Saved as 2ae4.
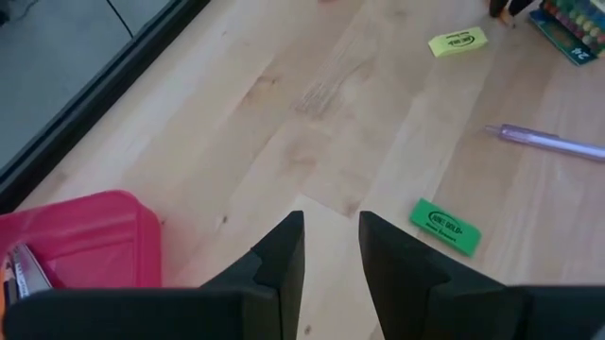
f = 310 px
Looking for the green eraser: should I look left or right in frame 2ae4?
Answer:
Right
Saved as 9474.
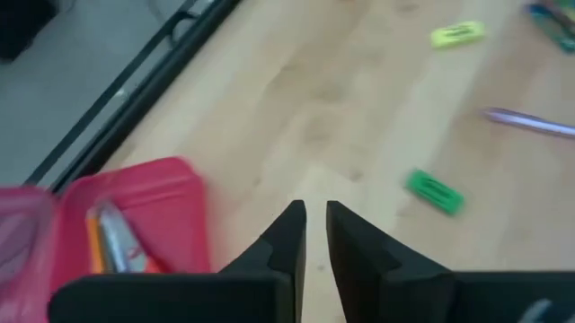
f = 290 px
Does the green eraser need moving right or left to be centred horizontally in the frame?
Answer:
Left
